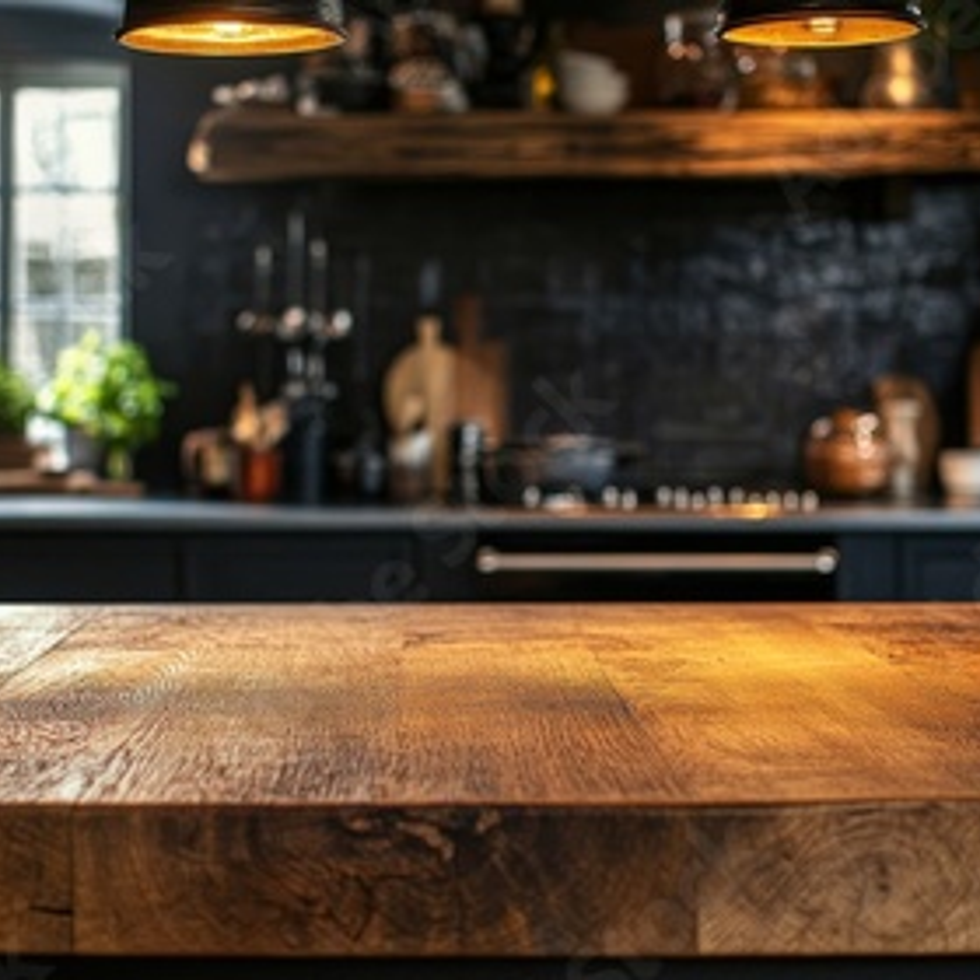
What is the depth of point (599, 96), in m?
6.570
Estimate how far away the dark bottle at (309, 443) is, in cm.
660.5
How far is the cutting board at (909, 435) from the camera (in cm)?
696.9
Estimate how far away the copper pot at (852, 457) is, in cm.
663.7
